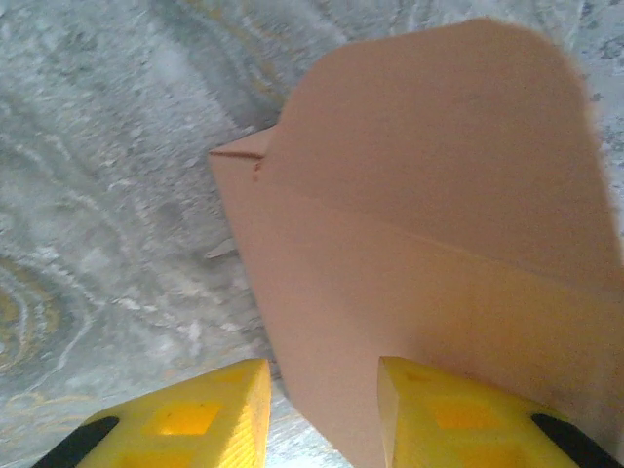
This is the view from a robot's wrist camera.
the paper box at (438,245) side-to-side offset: right: 2.0 cm
